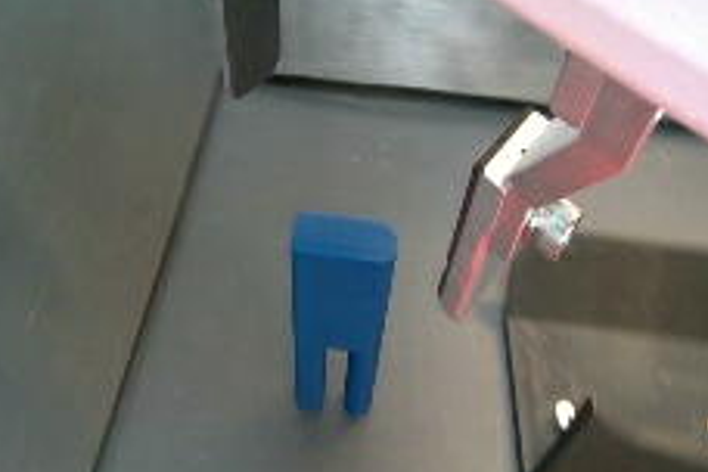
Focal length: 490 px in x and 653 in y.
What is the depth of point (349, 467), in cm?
24.2
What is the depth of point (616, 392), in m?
0.254
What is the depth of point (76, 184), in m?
0.260
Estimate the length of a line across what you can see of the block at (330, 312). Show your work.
Physical size ≈ 3.7 cm
Edge pixels: (293, 308), (382, 319)
Size in the image = sqrt((382 - 293)^2 + (319 - 308)^2) = 90 px
